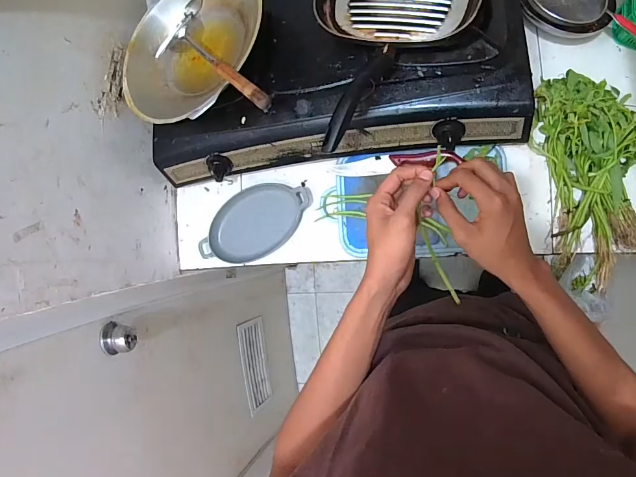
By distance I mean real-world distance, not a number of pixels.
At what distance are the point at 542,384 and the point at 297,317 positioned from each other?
4.631 ft

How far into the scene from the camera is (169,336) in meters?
0.968

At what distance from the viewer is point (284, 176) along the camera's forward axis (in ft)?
2.609

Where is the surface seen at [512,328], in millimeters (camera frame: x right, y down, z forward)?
(228, 107, 424)

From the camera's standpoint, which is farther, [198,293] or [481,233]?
[198,293]

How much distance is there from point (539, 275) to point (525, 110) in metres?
0.316

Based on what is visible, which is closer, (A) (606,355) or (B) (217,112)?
(A) (606,355)

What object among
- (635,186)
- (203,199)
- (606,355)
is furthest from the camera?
(203,199)

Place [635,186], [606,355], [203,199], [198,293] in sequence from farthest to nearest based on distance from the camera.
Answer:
1. [198,293]
2. [203,199]
3. [635,186]
4. [606,355]

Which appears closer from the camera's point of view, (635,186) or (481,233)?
(481,233)

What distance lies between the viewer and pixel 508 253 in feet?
1.234

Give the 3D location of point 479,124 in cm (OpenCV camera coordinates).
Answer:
(25.7, -19.7, 60.9)

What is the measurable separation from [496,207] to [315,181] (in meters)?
0.452

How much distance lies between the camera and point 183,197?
0.887m

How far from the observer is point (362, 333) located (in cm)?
42.3

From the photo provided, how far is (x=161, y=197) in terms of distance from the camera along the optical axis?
0.837 metres

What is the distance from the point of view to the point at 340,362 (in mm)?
418

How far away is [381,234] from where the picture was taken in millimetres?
421

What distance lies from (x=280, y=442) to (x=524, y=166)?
1.988ft

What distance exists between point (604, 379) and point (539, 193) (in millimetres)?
419

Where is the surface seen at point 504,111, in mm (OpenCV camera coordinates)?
(280, -211, 561)

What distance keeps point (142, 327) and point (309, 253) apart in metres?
0.940

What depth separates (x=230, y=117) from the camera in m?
0.689
